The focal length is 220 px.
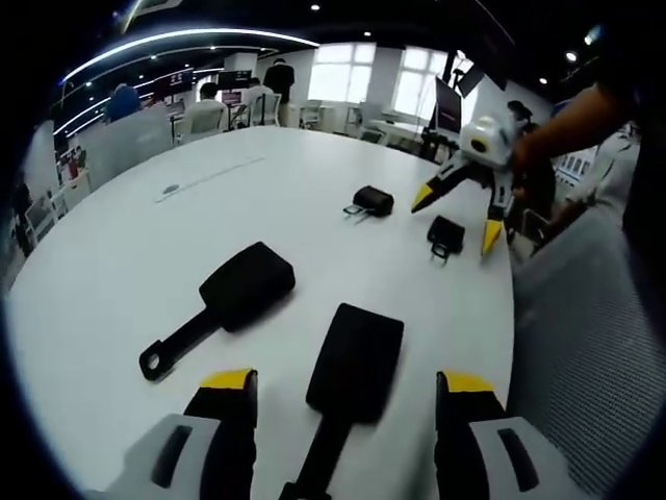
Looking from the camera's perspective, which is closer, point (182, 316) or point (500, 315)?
point (182, 316)

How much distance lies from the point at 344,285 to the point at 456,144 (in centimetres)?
78.6

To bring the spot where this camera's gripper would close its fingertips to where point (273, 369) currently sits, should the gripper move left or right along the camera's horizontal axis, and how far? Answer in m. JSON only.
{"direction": "left", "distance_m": 0.054}

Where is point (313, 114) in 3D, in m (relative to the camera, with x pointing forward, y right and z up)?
(3.660, -0.630, 3.128)

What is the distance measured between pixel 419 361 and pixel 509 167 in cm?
28.2

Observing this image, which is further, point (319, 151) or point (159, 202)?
point (319, 151)

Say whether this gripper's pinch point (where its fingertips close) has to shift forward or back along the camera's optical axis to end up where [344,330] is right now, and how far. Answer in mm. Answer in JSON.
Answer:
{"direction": "forward", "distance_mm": 21}

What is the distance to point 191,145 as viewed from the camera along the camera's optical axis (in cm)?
62.2

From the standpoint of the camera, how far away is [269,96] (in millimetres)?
1957

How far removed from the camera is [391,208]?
0.320 m

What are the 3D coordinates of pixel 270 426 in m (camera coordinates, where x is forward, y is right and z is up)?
(0.108, -0.047, -0.100)

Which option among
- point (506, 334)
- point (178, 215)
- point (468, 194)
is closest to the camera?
point (506, 334)

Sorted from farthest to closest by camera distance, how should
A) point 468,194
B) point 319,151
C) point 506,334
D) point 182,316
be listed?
point 319,151
point 468,194
point 506,334
point 182,316

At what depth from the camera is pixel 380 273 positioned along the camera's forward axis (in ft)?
0.731

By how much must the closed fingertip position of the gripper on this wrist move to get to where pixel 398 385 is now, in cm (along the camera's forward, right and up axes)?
(2.4, 3.5, -2.6)

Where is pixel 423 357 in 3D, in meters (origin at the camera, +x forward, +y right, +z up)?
(0.158, 0.062, -0.071)

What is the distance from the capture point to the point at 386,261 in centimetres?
23.7

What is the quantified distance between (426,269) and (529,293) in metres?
0.174

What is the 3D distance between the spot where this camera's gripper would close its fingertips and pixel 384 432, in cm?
5.4

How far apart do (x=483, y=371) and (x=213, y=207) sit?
386 millimetres

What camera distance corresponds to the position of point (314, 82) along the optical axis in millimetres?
3632

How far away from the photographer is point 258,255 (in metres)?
0.175

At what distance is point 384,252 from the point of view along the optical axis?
0.248 m

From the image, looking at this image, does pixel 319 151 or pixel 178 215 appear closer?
pixel 178 215

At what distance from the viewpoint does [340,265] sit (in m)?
0.224

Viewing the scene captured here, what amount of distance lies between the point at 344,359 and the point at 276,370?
0.053 m

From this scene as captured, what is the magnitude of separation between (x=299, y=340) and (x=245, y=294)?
53 millimetres
